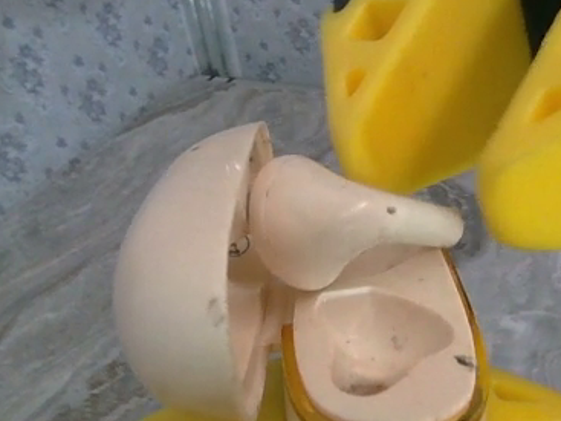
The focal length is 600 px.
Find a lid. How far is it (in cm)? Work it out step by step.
Location: (191, 287)
Opposite edges: (115, 278), (267, 272)
Span in the image = sqrt((267 - 115)^2 + (278 - 272)^2) = 152 px
Physical span: about 1.7 cm
Depth = focal length * physical span / span in the image = 600 * 1.7 / 152 = 6.7 cm
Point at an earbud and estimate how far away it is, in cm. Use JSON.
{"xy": [314, 221], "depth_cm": 6.4}
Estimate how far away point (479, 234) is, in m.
0.477
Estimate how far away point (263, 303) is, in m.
0.072
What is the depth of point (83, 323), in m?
0.428
